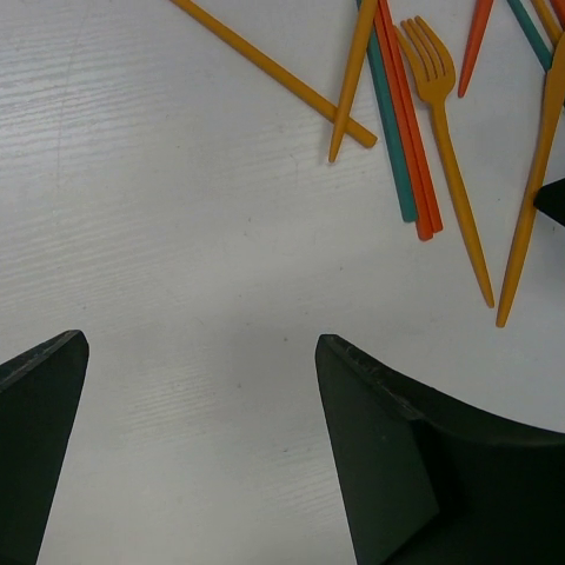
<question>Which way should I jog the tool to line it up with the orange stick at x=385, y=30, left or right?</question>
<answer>Hmm, right.</answer>
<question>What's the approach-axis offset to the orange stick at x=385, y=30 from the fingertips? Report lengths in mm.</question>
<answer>Close to 186 millimeters.</answer>
